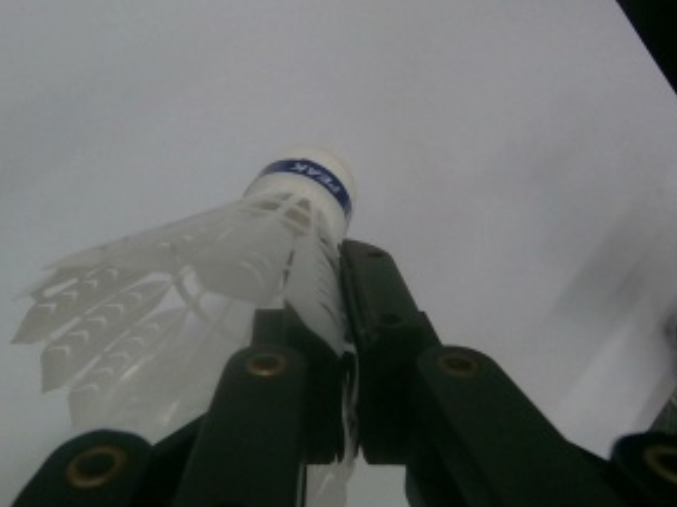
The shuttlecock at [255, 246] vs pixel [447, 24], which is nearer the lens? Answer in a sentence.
In the comparison between the shuttlecock at [255, 246] and pixel [447, 24], the closer to the camera is the shuttlecock at [255, 246].
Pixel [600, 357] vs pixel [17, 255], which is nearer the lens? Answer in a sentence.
In the comparison between pixel [600, 357] and pixel [17, 255], the closer to the camera is pixel [17, 255].
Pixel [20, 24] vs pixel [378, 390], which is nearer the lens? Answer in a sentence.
In the comparison between pixel [20, 24] and pixel [378, 390], the closer to the camera is pixel [378, 390].
